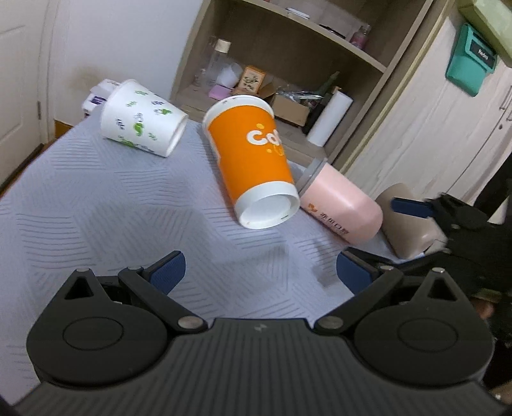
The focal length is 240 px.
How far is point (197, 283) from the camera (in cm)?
17.0
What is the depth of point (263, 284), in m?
0.195
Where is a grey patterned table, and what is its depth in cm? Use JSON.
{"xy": [96, 208], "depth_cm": 16.8}
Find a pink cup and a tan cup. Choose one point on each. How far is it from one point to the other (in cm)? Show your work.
Pink cup: at (342, 205), depth ≈ 25.8 cm
Tan cup: at (406, 224), depth ≈ 29.7 cm
Offset in the image plane ≈ 12.3 cm
Depth offset = 29.7 - 25.8 = 3.9 cm
Straight-line distance = √(offset in the image plane² + depth offset²) = √(12.3² + 3.9²) = 12.9 cm
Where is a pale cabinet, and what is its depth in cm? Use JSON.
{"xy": [448, 128], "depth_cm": 48.5}
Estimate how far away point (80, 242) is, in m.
0.141
